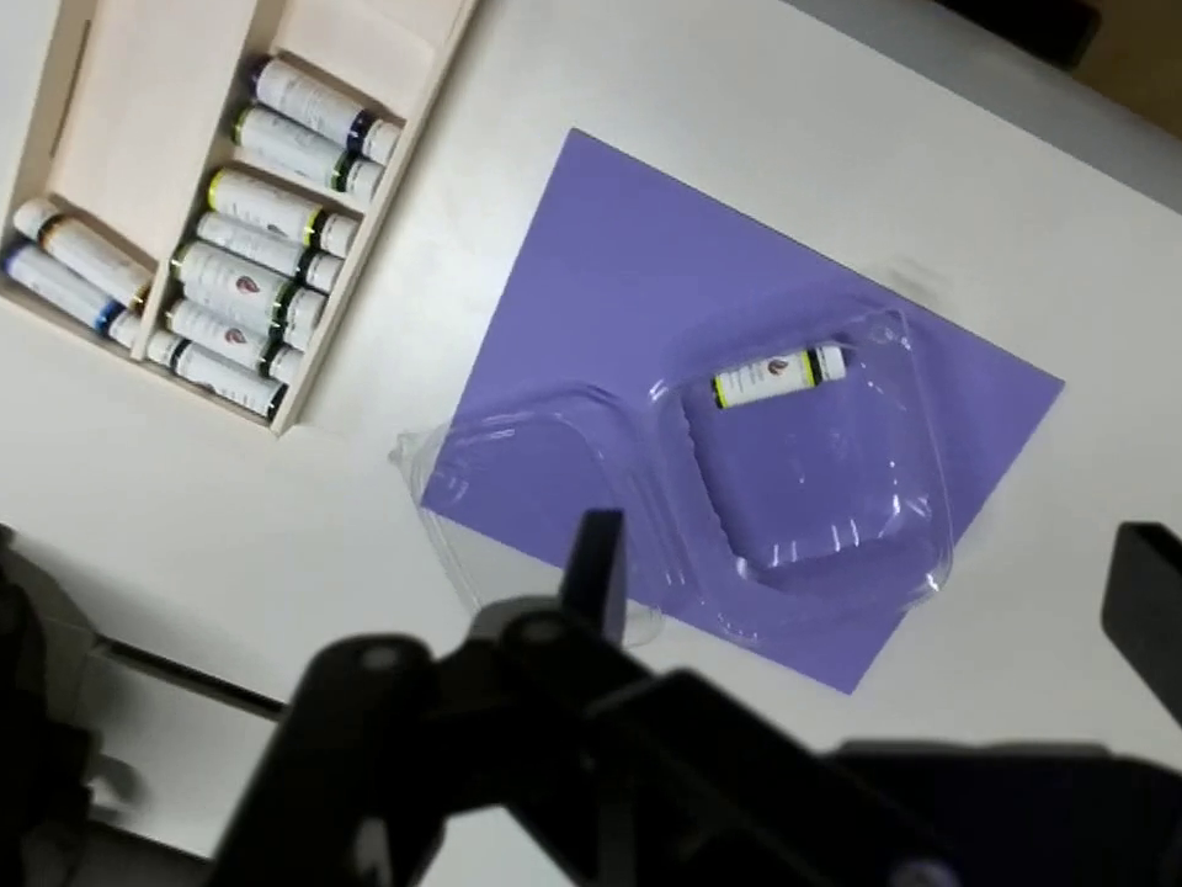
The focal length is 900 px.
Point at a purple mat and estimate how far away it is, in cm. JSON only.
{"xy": [601, 270], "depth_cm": 52.8}
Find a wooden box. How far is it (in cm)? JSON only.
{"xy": [152, 111], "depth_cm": 49.5}
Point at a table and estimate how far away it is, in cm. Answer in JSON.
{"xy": [1020, 247], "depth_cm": 52.1}
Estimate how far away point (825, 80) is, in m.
0.488
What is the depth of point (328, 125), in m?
0.476
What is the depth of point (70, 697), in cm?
64.9
